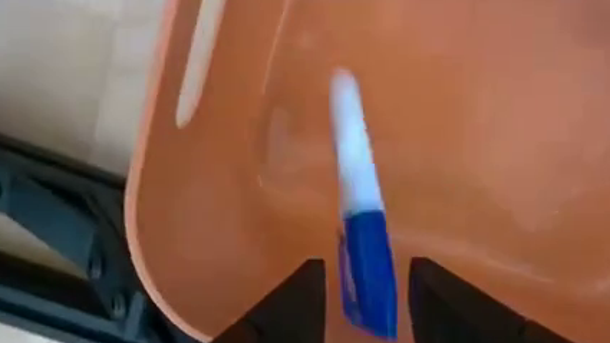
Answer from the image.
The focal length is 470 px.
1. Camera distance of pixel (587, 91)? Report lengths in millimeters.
approx. 178 mm
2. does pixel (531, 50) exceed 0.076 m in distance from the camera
yep
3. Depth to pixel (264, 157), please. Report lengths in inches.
approx. 7.6 in
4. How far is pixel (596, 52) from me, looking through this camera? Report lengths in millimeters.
approx. 174 mm
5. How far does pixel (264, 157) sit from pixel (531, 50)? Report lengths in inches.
approx. 4.3 in
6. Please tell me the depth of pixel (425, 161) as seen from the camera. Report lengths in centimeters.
approx. 19.0 cm
